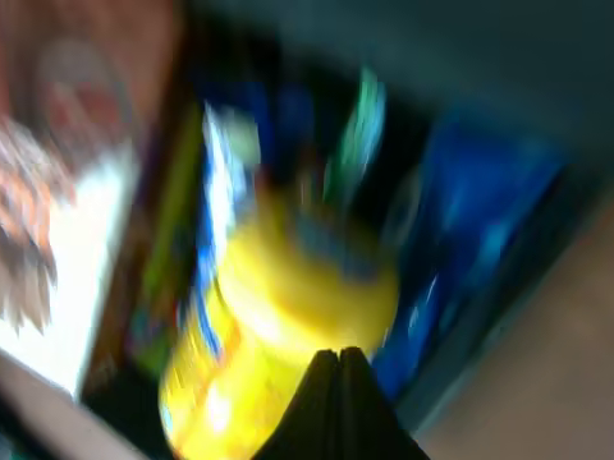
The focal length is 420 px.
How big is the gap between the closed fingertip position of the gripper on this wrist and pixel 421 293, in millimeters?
57

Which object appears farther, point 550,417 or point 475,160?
point 550,417

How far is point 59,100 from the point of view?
130 mm

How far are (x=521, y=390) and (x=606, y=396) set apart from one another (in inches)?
1.27

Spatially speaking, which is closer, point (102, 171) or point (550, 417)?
point (102, 171)

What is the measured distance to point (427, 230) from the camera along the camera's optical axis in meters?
0.131

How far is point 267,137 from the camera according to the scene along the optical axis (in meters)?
0.134

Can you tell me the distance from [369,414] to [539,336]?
13.4cm

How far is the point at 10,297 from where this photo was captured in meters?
0.160

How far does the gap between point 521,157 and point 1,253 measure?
0.178 meters

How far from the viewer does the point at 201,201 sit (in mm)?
164

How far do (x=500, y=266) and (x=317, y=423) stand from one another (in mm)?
88

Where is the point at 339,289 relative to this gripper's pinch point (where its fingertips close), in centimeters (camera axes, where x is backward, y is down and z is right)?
(-3.6, -1.6, 0.5)

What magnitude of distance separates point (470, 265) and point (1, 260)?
164 mm

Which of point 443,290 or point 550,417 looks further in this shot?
point 550,417

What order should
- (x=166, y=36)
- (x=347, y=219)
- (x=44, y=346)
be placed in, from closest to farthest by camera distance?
(x=166, y=36) → (x=347, y=219) → (x=44, y=346)

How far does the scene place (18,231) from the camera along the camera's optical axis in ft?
0.488

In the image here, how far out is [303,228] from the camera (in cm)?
13.4

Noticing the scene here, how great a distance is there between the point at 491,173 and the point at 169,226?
0.387 feet

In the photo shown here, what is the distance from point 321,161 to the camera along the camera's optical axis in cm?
13.6

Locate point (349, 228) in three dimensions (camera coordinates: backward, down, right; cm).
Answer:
(-13.7, -0.1, 1.4)

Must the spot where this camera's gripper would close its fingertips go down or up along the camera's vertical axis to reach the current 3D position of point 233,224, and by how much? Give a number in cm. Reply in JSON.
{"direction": "up", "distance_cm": 3.6}

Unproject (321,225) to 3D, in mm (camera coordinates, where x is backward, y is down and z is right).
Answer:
(-135, -1, 5)

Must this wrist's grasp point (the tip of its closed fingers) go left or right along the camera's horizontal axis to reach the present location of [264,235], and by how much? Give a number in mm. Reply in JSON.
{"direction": "left", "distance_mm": 19}

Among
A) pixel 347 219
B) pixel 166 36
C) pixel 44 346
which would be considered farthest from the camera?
pixel 44 346

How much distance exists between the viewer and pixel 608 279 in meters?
0.148

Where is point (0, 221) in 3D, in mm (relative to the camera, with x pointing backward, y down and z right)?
(-150, -3, -106)
